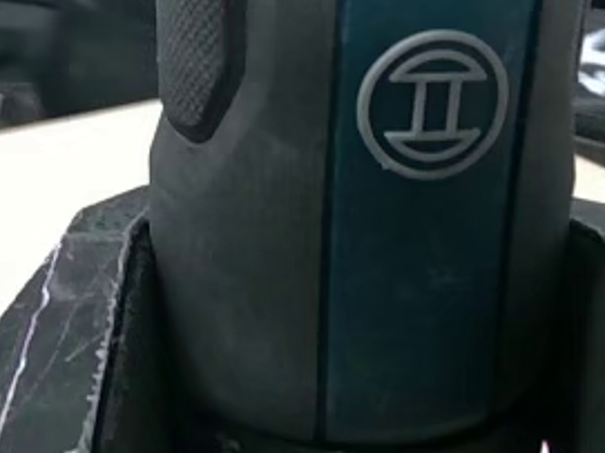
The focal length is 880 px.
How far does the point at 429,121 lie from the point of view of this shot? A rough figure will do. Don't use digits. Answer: six centimetres
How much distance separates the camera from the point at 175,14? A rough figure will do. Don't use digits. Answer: seven centimetres
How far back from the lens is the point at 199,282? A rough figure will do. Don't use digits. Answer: seven centimetres
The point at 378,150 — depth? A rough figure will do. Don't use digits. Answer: six centimetres
